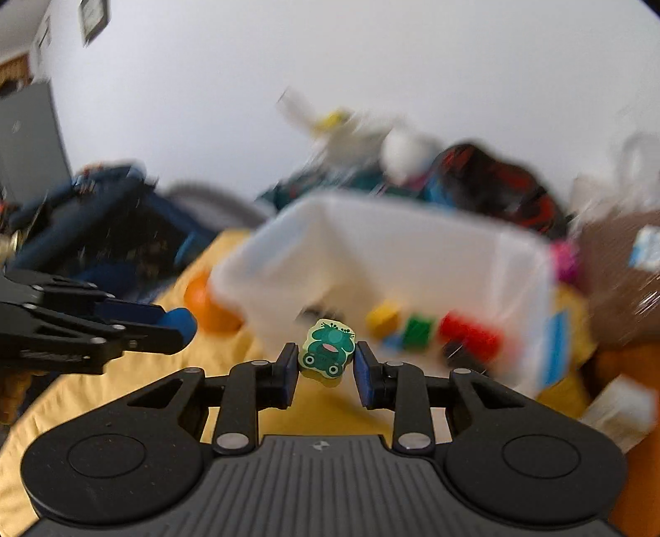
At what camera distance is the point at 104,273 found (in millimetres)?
634

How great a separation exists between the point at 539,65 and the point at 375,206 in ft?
1.373

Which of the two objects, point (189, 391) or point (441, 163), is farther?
point (441, 163)

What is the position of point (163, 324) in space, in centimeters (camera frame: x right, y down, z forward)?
(-11.6, 3.8, 18.9)

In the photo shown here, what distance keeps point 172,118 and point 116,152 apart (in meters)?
0.525

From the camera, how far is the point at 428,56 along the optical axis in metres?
0.458

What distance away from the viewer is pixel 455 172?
0.463 meters

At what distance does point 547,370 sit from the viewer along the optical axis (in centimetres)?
17.0

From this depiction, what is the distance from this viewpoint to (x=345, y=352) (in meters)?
0.127

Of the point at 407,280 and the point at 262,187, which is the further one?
the point at 262,187

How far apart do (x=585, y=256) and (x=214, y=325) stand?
0.480 m

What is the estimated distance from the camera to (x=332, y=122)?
19.65 inches

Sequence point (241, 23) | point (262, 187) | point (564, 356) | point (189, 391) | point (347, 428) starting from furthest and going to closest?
1. point (262, 187)
2. point (241, 23)
3. point (347, 428)
4. point (564, 356)
5. point (189, 391)

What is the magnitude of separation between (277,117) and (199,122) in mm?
299

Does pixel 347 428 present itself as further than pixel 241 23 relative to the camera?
No

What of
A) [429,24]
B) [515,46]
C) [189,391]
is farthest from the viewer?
[429,24]

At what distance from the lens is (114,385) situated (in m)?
0.305

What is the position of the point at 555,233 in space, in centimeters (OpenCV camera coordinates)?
(35.2, -5.9, 38.6)

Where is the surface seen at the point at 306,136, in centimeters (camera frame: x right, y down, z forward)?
(-5.8, -32.4, 71.1)

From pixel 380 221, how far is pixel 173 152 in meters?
0.933

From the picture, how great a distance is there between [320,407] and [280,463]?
25.5 cm

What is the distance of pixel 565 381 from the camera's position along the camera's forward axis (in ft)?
0.758

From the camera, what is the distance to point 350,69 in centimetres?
55.2
